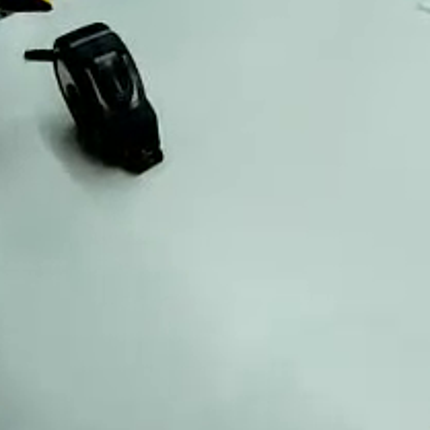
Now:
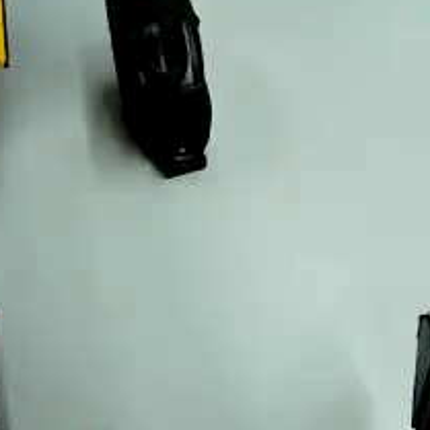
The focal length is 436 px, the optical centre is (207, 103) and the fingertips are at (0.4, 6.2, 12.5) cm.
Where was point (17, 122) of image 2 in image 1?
[0, 169]
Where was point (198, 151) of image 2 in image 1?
[155, 148]
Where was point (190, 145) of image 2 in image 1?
[149, 146]
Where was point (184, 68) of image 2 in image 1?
[131, 91]
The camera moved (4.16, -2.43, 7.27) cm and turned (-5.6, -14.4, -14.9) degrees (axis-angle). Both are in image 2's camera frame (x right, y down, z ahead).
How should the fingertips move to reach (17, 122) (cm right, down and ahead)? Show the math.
Match in image 1: (0, 169)
Lens distortion: too large to triangulate
Estimated depth ≈ 26.9 cm
Right of the camera ≈ -12.6 cm
Down from the camera ≈ 1.3 cm
Offset = (right, down, depth) − fingertips = (-12.6, 1.3, 26.9) − (0.4, 6.2, 12.5) = (-13.0, -4.9, 14.4) cm
Between the fingers? no
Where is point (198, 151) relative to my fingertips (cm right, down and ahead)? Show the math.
Match in image 1: (155, 148)
Lens distortion: small
With the camera's turn undone = (155, 148) rotated by (5.6, 14.4, 14.9) degrees = (260, 105)
Disparity in x = 260 − 198 = 62 px
Pixels from centre = 260 − 207 = 53 px
Depth = (focal length × move right − pixels from centre × move ahead) ÷ disparity = (436 × 4.16 − 53 × 7.27) ÷ 62 = (1813.76 − 385.31) ÷ 62 = 1428.45 ÷ 62 = 23.0 cm
Right of the camera = (x − centre x) × depth ÷ focal length = (198 − 207) × 23.0 ÷ 436 = -0.5 cm
Down from the camera = (y − centre y) × depth ÷ focal length = (151 − 103) × 23.0 ÷ 436 = 2.5 cm
Offset = (right, down, depth) − fingertips = (-0.5, 2.5, 23.0) − (0.4, 6.2, 12.5) = (-0.9, -3.7, 10.5) cm
Between the fingers? no
